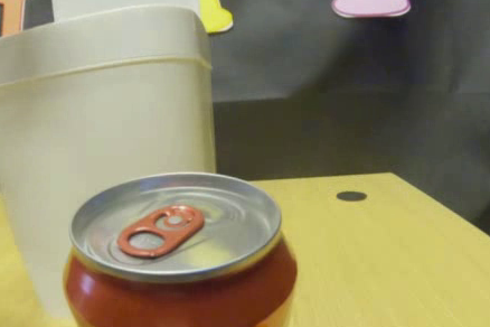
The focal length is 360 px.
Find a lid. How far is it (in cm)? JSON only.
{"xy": [171, 229], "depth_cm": 8.9}
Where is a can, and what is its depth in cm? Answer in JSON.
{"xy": [180, 273], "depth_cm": 7.5}
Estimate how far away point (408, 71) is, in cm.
58.6
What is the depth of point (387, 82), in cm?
60.8
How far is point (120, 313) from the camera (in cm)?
7.9
